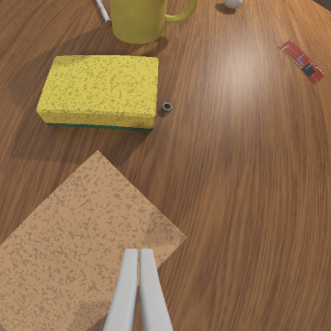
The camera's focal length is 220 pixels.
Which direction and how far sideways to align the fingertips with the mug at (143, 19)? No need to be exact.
Right 5 millimeters.
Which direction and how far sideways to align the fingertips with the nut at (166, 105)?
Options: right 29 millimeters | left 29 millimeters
right 29 millimeters
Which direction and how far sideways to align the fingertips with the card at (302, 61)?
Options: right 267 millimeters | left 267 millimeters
right 267 millimeters
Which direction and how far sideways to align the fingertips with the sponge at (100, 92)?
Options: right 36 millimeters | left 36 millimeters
left 36 millimeters
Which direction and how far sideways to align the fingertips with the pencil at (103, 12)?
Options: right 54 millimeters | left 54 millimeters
left 54 millimeters
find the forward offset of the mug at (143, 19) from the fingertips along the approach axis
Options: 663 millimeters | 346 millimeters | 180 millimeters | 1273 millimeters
180 millimeters
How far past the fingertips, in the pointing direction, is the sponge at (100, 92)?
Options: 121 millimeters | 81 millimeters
121 millimeters
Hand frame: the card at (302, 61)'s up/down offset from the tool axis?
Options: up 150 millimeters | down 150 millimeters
up 150 millimeters
